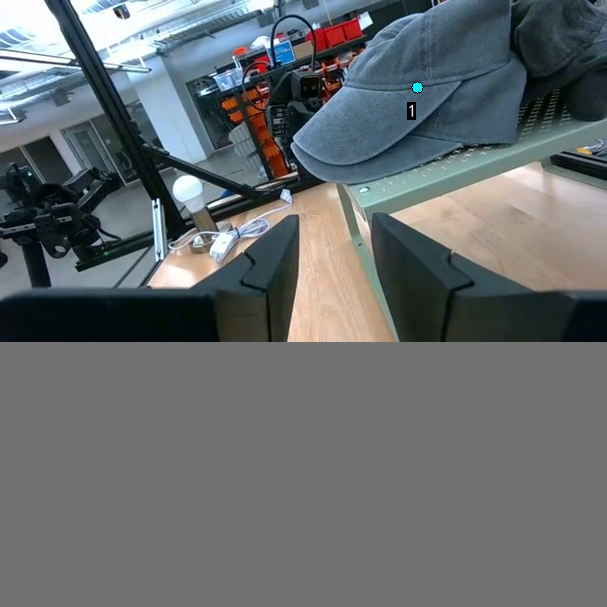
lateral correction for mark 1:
Right.
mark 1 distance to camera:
10 inches.
